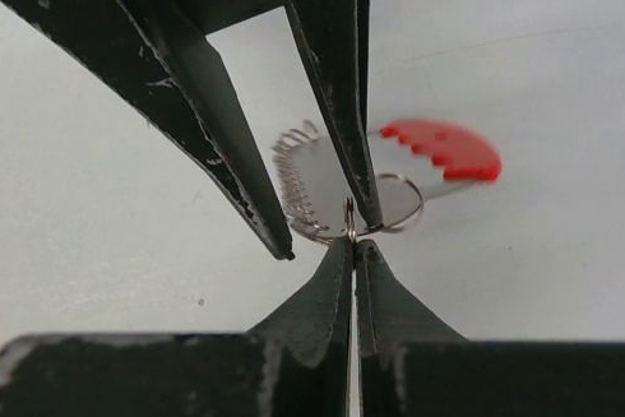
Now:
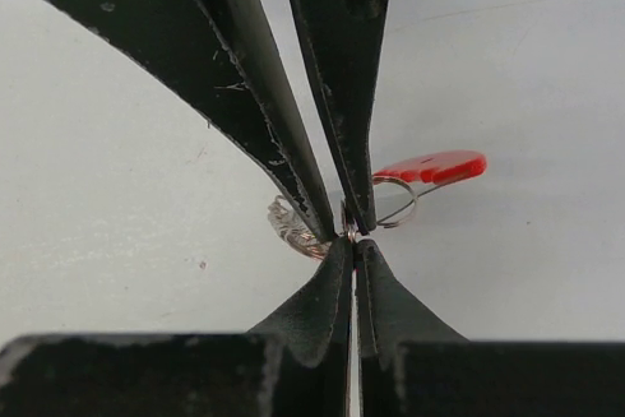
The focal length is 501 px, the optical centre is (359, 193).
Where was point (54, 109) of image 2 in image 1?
[59, 161]
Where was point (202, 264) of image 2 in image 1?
[200, 301]
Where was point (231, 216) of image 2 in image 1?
[227, 253]
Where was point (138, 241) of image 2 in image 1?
[140, 282]
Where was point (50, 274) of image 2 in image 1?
[58, 317]
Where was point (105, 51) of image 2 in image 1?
[105, 106]
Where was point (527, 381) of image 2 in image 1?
on the gripper
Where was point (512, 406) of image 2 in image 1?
on the gripper
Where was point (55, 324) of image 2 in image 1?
hidden
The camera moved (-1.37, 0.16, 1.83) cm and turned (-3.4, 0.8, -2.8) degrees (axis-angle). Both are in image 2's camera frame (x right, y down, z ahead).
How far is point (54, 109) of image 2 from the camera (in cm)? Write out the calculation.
Match in image 1: (59, 161)
Lens distortion: small
With the camera's turn undone = (59, 161) rotated by (3.4, -0.8, 2.8) degrees = (50, 116)
Parallax in y = 116 - 109 = 7 px, too small to triangulate
Depth ~ 30.4 cm
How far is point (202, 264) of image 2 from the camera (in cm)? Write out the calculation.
Match in image 1: (200, 301)
Lens distortion: small
With the camera's turn undone = (200, 301) rotated by (3.4, -0.8, 2.8) degrees = (190, 263)
Parallax in x = 190 - 202 = -12 px
Pixels from centre = 190 - 359 = -169 px
Depth = (focal length * move right - pixels from centre * move ahead) / parallax = (501 * (-1.37) - (-169) * 1.83) / (-12) = (-686.37 - (-309.27)) / (-12) = -377.1 / (-12) = 31.4 cm
